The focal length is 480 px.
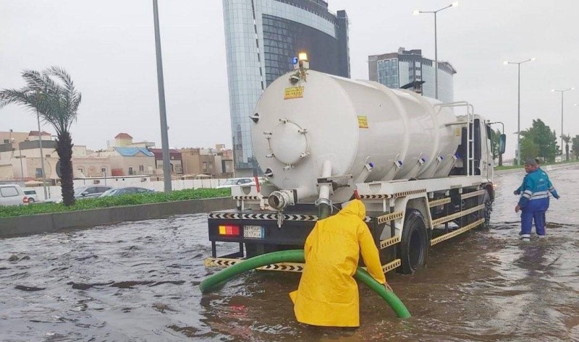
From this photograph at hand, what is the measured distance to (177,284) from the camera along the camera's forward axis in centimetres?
690

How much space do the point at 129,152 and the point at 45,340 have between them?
6541cm

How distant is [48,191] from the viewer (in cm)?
3897

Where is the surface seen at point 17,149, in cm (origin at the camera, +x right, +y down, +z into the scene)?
(-3777, -301, 6625)

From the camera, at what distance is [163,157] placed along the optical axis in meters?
18.0

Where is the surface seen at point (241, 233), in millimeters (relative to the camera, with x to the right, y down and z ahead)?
(-636, 822, 6312)

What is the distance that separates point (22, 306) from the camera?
6082 mm

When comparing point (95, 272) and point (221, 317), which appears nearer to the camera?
point (221, 317)

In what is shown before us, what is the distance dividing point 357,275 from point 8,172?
64.8m

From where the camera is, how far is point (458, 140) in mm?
9414

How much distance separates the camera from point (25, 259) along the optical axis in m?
9.41

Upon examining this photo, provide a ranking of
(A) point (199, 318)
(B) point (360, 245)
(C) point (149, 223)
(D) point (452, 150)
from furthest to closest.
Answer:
(C) point (149, 223) → (D) point (452, 150) → (A) point (199, 318) → (B) point (360, 245)

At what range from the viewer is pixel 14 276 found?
7902mm

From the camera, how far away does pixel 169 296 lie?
6246 millimetres

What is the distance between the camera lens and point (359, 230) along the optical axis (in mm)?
4371

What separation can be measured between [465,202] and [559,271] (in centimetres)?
285

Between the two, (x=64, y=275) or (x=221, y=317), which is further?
(x=64, y=275)

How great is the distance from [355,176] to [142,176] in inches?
1812

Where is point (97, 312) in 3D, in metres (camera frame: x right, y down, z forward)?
(-2.27, 1.68, 5.65)

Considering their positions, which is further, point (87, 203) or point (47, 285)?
point (87, 203)

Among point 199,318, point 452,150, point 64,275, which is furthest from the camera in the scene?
point 452,150

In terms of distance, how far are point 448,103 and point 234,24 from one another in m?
71.1

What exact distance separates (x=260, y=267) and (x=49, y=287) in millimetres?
3463
